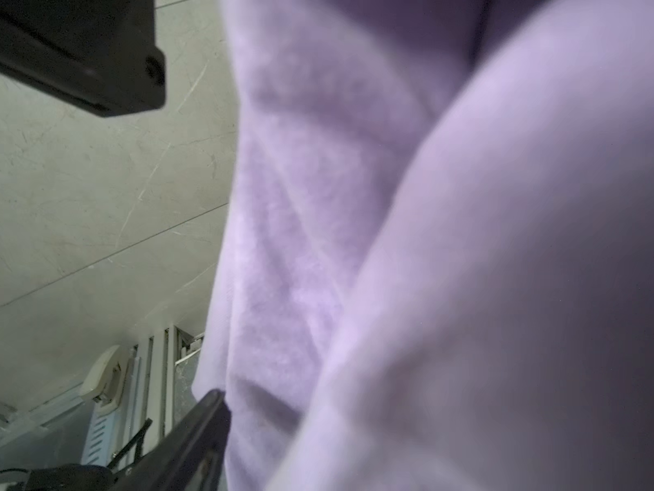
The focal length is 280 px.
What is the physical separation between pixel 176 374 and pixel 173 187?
11.54 inches

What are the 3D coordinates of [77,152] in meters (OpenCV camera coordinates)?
(-0.347, -0.122, 0.384)

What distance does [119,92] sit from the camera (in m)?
0.078

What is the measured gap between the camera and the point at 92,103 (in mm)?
82

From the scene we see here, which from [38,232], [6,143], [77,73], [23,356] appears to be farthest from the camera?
[23,356]

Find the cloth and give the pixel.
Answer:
(461, 255)

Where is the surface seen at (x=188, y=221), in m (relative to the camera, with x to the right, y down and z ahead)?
(-0.245, -0.039, 0.486)

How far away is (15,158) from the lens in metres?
0.359

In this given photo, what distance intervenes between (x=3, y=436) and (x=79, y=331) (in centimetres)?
18.3

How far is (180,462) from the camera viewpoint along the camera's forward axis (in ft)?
0.218

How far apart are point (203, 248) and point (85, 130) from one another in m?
0.230

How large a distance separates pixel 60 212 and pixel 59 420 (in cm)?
32.2

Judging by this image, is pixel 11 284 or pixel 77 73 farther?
pixel 11 284

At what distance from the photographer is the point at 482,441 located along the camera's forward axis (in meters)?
0.077

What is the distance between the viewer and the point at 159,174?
438 millimetres

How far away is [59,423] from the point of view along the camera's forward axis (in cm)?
44.9

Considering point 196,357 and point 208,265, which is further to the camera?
point 208,265

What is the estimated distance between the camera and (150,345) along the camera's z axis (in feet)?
1.756
